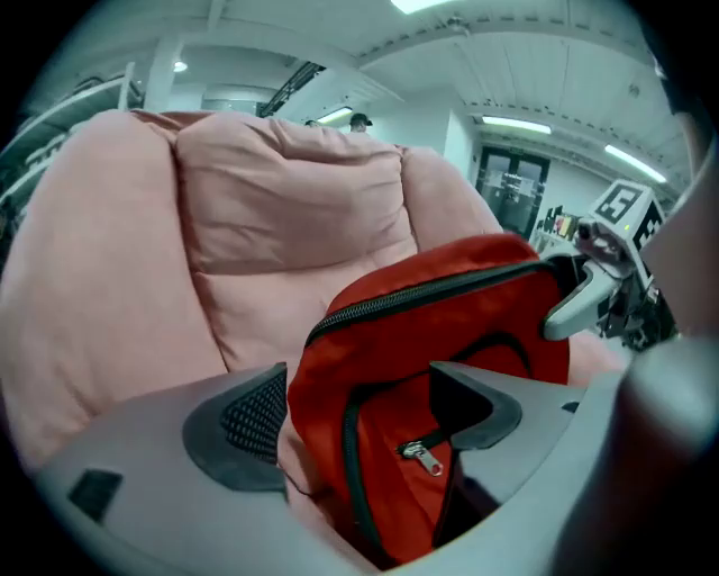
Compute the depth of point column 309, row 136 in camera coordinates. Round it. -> 0.17 m
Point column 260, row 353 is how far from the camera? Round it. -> 0.15 m
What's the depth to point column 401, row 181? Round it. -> 0.32 m
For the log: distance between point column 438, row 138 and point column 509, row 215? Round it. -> 3.11 m
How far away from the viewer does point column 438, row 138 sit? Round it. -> 2.25 m
